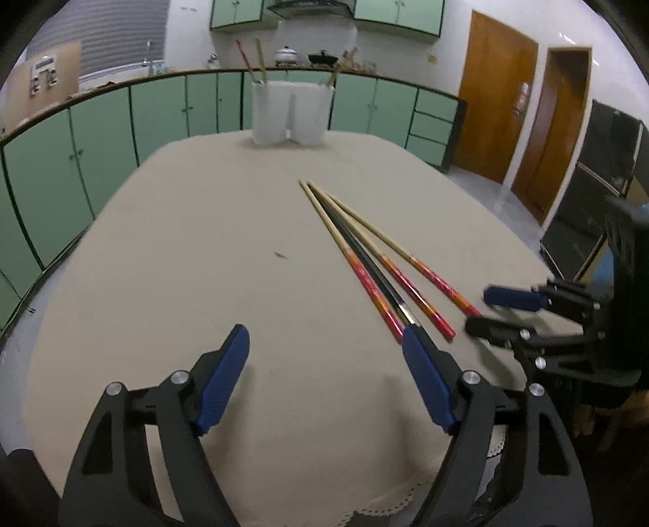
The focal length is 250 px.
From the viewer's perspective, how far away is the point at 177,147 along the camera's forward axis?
16.15 inches

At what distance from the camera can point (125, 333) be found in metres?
0.12

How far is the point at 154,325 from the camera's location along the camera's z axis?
0.430 feet

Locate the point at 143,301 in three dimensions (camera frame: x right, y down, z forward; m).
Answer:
(-0.130, 0.025, 0.143)

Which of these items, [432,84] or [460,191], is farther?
[432,84]

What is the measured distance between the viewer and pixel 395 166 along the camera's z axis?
16.13 inches

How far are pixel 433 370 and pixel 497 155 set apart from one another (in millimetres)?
3231

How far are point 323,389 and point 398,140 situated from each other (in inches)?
92.32

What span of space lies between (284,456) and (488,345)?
0.507 feet

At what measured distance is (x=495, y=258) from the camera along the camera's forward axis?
23.5 cm

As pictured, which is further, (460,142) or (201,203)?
(460,142)

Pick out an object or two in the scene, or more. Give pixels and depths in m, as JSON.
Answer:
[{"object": "black chopstick", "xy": [366, 259], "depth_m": 0.199}, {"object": "beige cloth", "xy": [195, 243], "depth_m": 0.194}]

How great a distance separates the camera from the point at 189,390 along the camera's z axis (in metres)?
0.07

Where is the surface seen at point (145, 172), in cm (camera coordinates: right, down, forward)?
(-29.7, -15.6, 31.1)

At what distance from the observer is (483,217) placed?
311mm

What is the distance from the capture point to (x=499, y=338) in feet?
0.43

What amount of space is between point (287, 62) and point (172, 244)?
262.2cm

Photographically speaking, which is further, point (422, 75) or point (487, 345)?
point (422, 75)
